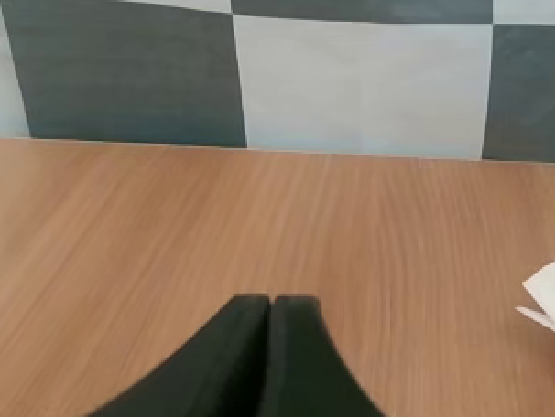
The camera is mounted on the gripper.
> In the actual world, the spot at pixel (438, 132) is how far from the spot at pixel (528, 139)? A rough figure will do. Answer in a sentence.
In the real scene, the spot at pixel (438, 132) and the spot at pixel (528, 139) are separated by 6 cm, point to point.
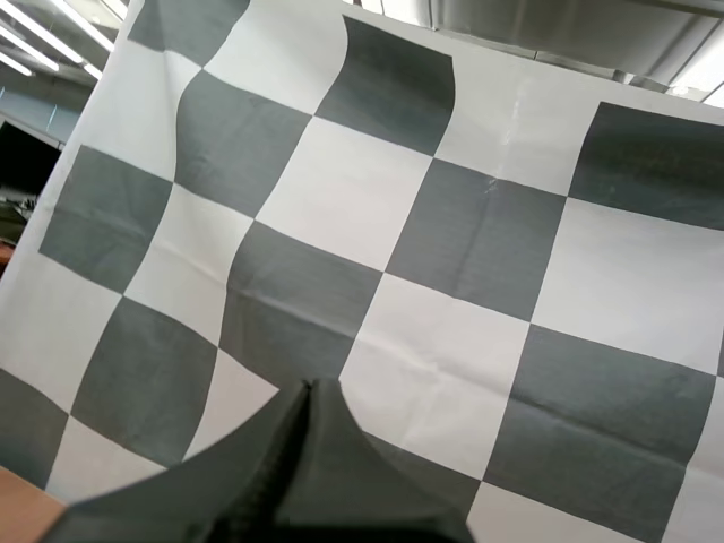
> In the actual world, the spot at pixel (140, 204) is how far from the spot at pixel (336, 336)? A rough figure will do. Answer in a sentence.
In the real scene, the spot at pixel (140, 204) and the spot at pixel (336, 336) are separated by 32 cm, point to point.
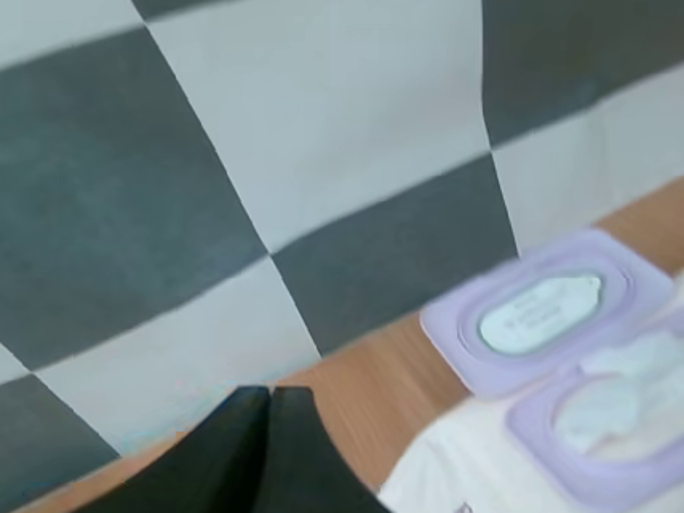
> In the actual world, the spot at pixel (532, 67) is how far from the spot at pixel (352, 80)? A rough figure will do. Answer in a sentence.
In the real scene, the spot at pixel (532, 67) and the spot at pixel (352, 80) are separated by 12 cm, point to point.
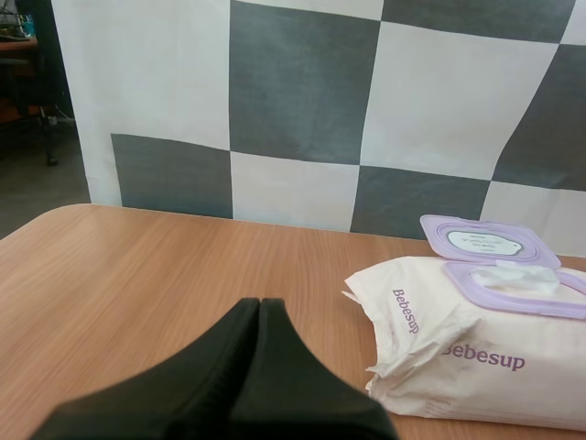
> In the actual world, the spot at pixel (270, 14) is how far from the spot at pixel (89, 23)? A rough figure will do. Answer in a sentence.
In the real scene, the spot at pixel (270, 14) and the spot at pixel (89, 23) are separated by 20 cm, point to point.
